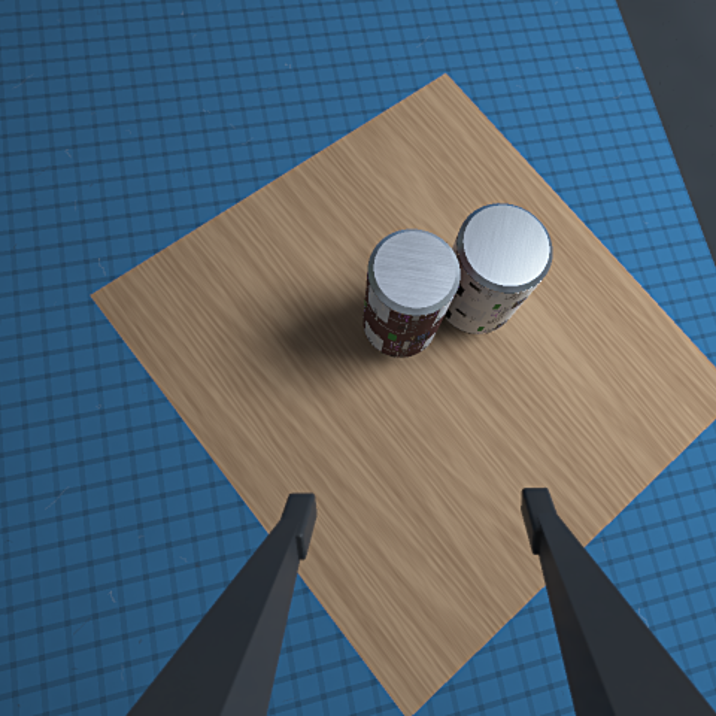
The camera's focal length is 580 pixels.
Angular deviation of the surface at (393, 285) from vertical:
90°
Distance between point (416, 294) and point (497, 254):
7.4 cm
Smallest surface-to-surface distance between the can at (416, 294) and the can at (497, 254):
0.6 cm
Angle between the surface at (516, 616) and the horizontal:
1°
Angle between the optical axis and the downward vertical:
15°
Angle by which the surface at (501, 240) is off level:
0°
